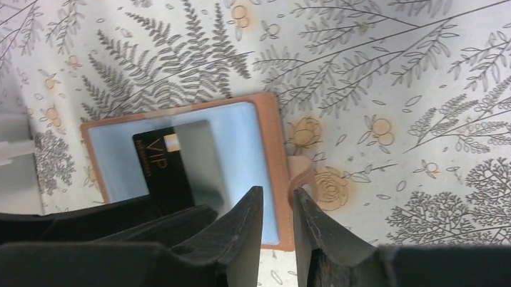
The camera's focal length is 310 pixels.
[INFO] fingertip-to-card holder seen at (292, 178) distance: 5 cm
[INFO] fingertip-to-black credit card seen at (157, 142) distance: 10 cm
